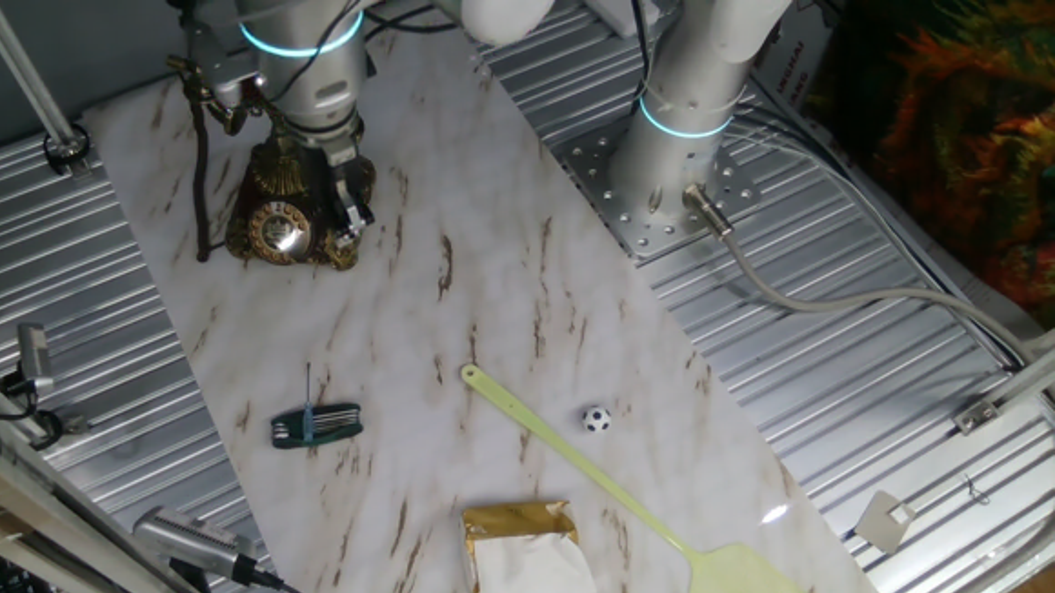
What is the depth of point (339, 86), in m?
0.719
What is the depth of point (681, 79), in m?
1.013
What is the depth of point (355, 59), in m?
0.714
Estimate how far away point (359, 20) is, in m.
0.707
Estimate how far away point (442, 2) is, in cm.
64.0
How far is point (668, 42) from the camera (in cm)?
100.3
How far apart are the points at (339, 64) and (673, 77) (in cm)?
48.5
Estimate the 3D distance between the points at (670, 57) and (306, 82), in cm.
49.9
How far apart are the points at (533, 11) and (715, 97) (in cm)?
45.6
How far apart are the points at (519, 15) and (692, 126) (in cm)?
49.8
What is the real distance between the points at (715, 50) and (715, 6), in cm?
6.8
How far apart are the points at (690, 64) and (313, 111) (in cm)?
48.8
